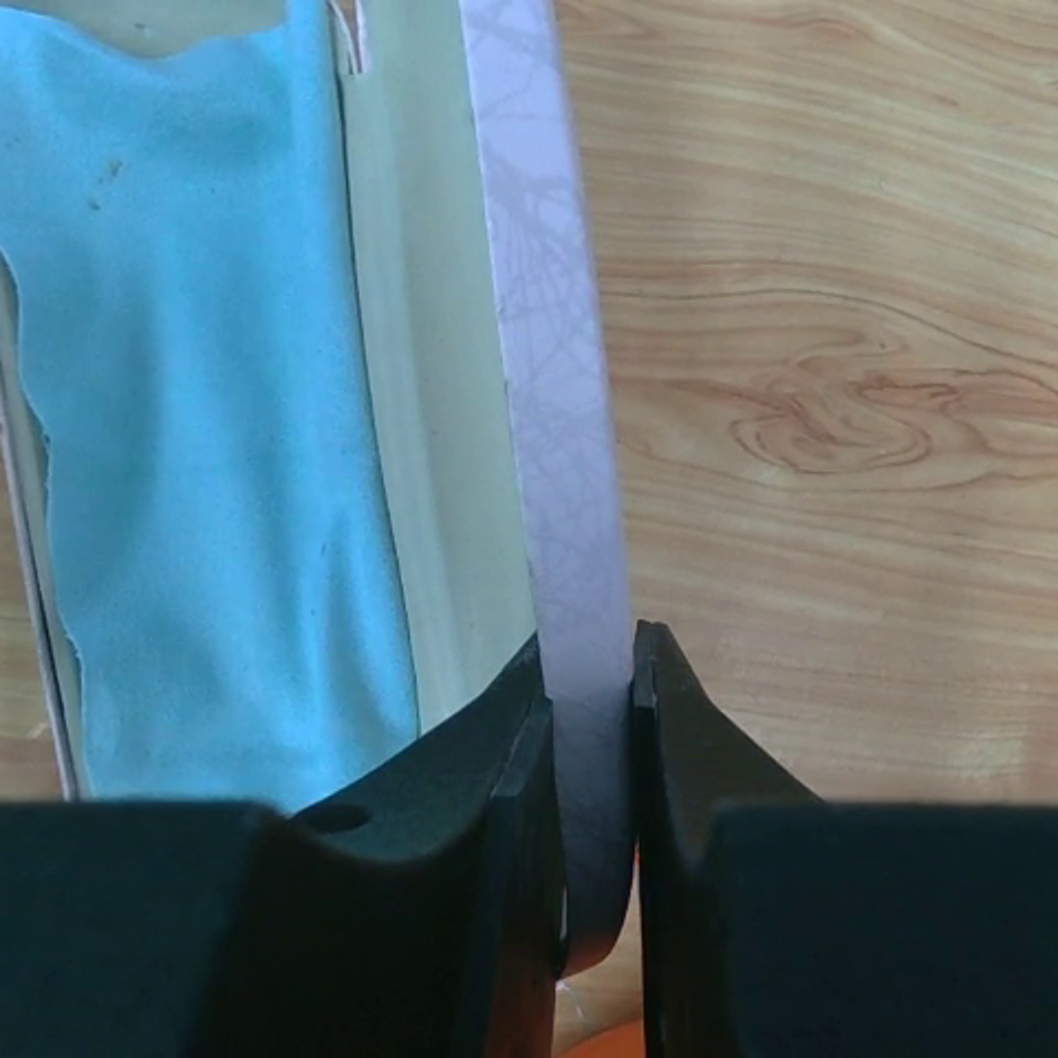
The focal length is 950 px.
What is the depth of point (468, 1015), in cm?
6.3
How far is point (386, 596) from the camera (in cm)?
18.5
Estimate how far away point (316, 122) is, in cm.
18.8
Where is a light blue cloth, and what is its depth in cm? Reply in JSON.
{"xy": [155, 175], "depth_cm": 19.1}
